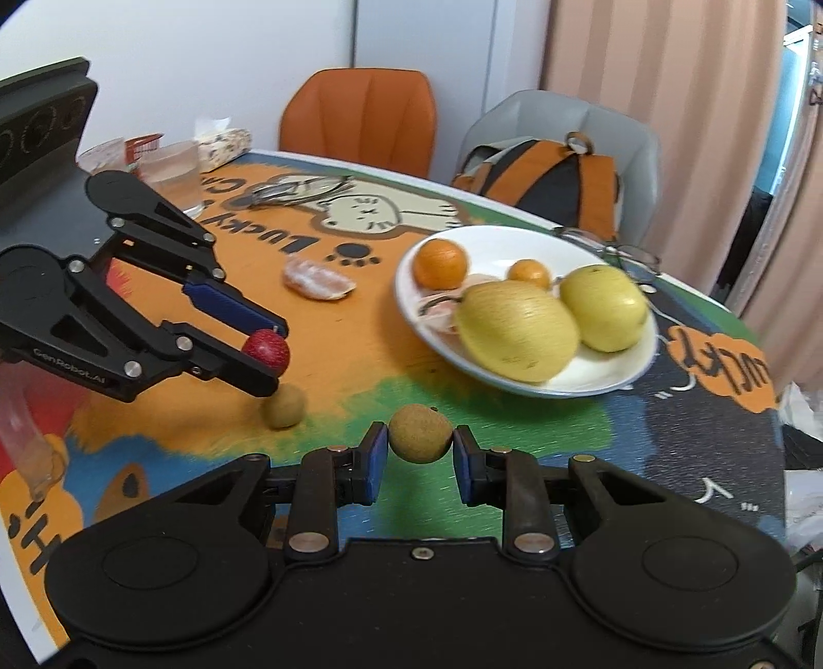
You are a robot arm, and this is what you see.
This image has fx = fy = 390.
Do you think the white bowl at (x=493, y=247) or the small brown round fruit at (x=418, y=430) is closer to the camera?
The small brown round fruit

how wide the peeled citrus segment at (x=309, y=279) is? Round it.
Around 3 cm

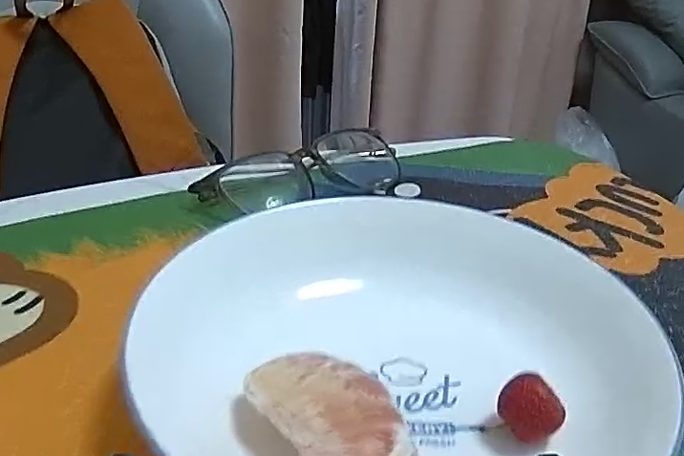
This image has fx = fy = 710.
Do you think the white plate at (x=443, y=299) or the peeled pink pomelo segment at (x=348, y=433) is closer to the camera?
The peeled pink pomelo segment

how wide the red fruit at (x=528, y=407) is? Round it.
Around 2 cm

